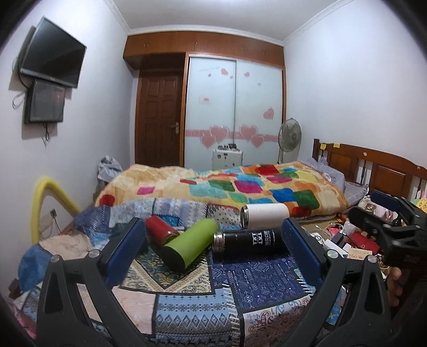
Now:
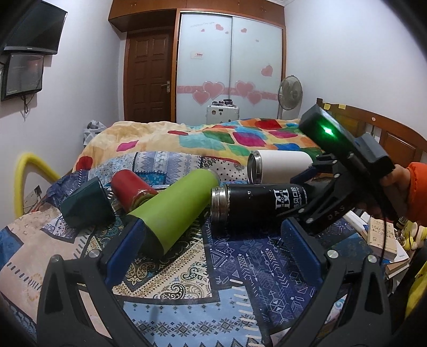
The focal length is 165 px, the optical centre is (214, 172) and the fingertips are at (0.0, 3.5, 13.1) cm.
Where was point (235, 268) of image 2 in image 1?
[225, 278]
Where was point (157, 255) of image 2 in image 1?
[180, 269]
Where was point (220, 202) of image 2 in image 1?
[219, 241]
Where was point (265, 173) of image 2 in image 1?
[251, 221]
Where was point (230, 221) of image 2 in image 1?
[225, 252]
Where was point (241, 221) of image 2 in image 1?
[232, 252]
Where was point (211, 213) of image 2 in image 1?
[213, 247]
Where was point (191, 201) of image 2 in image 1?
[201, 239]
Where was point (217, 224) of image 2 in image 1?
[217, 253]
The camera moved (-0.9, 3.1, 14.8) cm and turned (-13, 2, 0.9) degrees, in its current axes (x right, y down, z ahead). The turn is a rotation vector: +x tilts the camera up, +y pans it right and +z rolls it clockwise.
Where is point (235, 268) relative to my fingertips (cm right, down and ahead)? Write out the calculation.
Same point in image 1: (225, 278)
Lens distortion: too large to triangulate
Depth by eye ≈ 16.6 cm
Right of the camera ≈ 2.4 cm
Down from the camera ≈ 11.2 cm
Offset = (right, down, depth) − fingertips = (2.4, 11.2, 16.6) − (0.0, 3.5, 13.1) = (2.4, 7.7, 3.5) cm
Is that point where the fingertips would close? no
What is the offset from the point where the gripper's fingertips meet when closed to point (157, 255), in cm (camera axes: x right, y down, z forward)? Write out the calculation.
Same point in image 1: (180, 269)
Lens distortion: too large to triangulate
Depth by eye ≈ 16.3 cm
Right of the camera ≈ -6.5 cm
Down from the camera ≈ 9.5 cm
Offset = (right, down, depth) − fingertips = (-6.5, 9.5, 16.3) − (0.0, 3.5, 13.1) = (-6.5, 6.0, 3.2) cm
Is that point where the fingertips would close? no
